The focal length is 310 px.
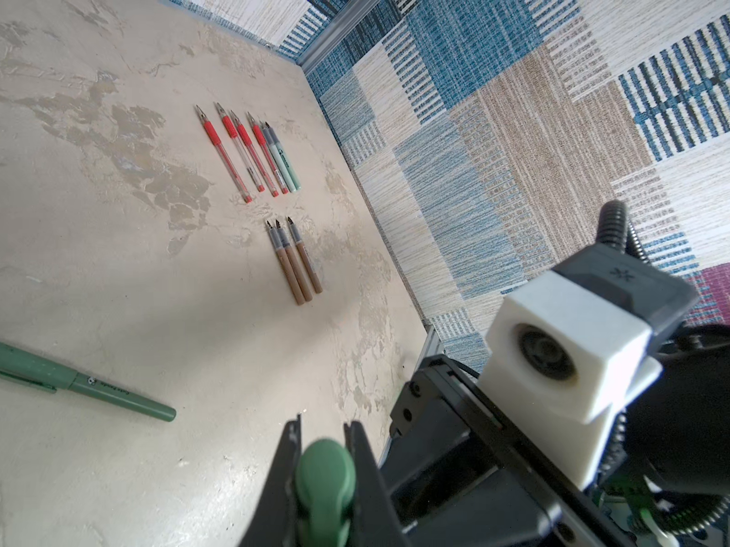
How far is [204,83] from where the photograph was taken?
1.384ft

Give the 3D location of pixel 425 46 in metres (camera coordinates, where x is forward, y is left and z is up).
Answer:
(0.685, -0.129, 0.469)

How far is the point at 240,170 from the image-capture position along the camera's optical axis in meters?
0.43

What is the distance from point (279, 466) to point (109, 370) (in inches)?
9.29

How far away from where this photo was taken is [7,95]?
215mm

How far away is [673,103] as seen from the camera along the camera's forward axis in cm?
58.7

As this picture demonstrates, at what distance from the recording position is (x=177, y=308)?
11.08 inches

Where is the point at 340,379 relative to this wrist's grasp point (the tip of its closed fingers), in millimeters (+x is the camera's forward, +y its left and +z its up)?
(363, 27, -98)

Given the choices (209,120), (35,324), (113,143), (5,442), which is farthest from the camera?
(209,120)

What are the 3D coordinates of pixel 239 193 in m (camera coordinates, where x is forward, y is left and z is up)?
(0.408, 0.178, 0.105)

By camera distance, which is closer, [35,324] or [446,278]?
[35,324]

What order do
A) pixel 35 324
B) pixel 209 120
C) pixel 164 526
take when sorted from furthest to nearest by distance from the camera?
pixel 209 120 → pixel 164 526 → pixel 35 324

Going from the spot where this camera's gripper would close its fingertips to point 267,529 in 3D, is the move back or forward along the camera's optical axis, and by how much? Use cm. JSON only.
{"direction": "back", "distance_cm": 3.8}

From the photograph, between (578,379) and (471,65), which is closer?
(578,379)

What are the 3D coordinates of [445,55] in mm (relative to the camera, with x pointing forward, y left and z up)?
(678, -168, 441)

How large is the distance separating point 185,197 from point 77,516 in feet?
0.91

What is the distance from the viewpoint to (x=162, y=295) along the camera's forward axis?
273 mm

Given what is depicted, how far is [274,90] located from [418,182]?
383mm

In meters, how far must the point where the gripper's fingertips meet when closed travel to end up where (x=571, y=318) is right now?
0.08

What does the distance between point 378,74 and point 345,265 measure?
46.2 centimetres

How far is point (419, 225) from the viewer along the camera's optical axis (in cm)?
80.2

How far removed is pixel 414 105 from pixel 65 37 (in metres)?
0.63

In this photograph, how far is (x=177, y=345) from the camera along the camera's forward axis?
0.27 metres

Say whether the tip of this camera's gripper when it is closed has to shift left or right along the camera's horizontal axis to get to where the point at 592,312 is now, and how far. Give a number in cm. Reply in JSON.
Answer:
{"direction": "right", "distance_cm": 7.8}

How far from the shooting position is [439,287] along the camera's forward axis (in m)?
0.83

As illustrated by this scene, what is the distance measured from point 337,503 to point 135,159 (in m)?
0.37

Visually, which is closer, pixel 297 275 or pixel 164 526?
pixel 164 526
